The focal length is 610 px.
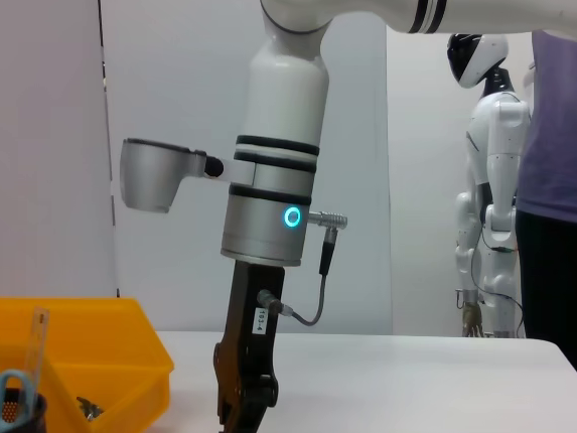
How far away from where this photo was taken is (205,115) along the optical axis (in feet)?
2.814

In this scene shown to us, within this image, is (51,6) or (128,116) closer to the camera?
(51,6)

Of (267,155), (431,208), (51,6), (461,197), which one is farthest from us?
(431,208)

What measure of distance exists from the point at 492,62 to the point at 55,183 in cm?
168.5

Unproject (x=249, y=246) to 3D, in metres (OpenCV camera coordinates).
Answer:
(-0.026, 0.019, 0.399)

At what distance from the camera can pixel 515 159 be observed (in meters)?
1.842

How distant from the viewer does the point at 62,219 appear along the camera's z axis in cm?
77.1

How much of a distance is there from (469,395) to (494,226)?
1339mm

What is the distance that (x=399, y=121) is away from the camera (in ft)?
8.460

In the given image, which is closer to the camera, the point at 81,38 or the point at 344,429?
the point at 344,429

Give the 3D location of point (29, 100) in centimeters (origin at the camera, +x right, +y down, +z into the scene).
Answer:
(-30.2, -13.6, 71.4)

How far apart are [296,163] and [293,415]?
277 millimetres

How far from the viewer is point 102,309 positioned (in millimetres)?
541

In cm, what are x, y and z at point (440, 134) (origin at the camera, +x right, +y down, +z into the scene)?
(62.5, -33.8, 255.8)

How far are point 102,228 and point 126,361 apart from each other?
361 millimetres

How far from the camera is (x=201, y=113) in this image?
2.815 feet

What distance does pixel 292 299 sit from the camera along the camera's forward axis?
860 millimetres

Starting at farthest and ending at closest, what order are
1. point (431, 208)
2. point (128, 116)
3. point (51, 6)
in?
1. point (431, 208)
2. point (128, 116)
3. point (51, 6)

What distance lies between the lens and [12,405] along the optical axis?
373mm

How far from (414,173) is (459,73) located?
577 mm

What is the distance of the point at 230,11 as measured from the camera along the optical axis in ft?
2.757

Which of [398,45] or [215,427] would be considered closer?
[215,427]

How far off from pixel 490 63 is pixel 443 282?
0.950 meters
